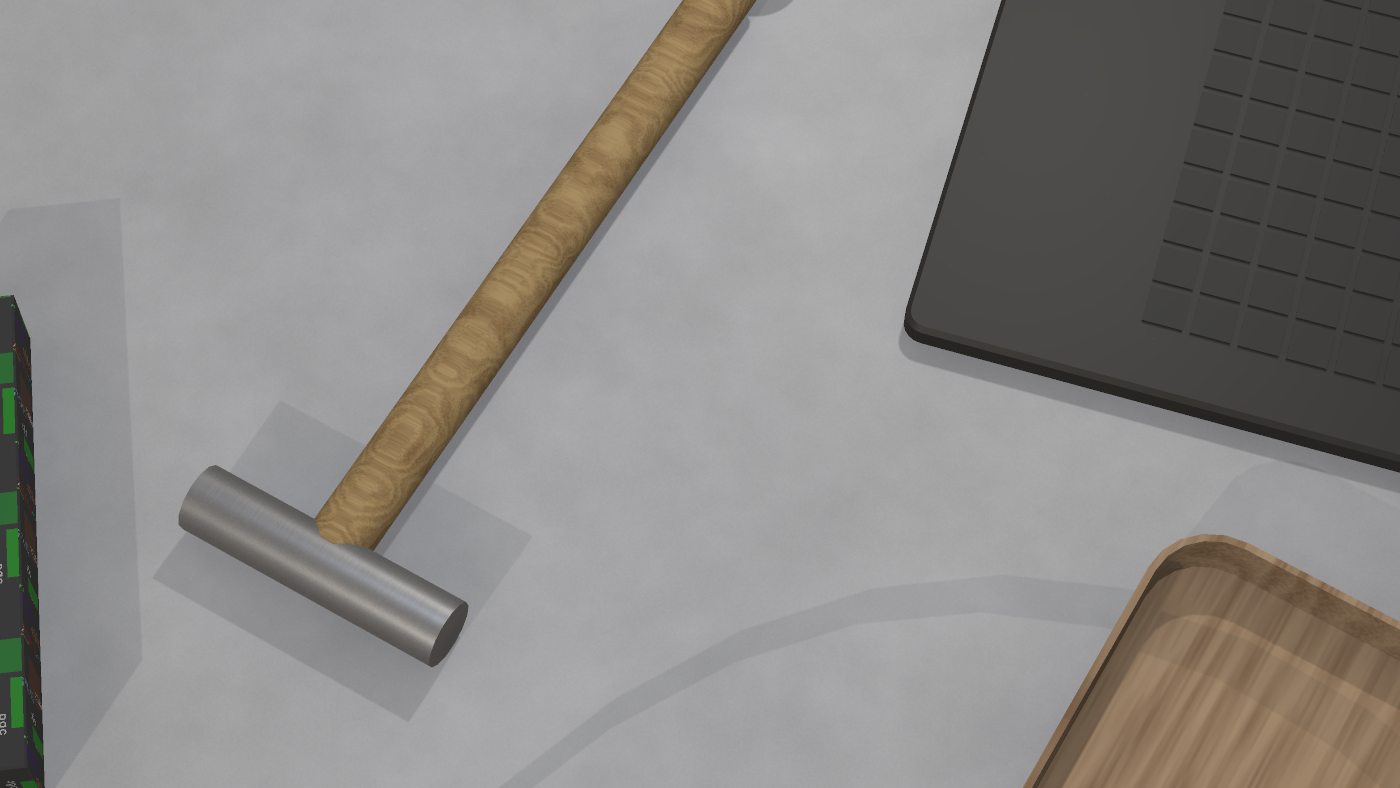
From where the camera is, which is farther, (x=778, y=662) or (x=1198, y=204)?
(x=1198, y=204)

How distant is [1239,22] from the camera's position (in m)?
1.206

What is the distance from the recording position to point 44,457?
111.8 cm

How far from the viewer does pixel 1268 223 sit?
116.1cm

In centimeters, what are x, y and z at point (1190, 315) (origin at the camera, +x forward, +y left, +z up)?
(114.2, -19.1, 3.1)

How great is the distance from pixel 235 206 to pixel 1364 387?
44.9 cm

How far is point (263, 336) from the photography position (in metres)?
1.144

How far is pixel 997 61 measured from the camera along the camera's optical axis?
1196 mm

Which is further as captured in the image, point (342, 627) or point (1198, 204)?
point (1198, 204)

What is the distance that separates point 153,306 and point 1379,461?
47.8cm

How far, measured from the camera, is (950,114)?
3.930ft

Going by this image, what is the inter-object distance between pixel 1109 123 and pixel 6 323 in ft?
1.446

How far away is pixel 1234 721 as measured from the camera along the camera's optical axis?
1.073 meters

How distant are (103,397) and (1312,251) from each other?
1.557ft

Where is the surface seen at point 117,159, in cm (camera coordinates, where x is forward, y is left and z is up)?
(118.1, 23.4, 9.4)

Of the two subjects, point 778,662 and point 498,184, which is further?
point 498,184

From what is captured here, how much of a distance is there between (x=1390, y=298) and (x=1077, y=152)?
5.34 inches

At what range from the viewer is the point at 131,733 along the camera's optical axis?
42.00 inches

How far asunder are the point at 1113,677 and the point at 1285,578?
0.073m

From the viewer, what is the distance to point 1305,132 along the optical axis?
1181 millimetres

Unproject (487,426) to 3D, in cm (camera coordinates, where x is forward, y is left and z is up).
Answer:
(112.8, 8.2, -1.2)
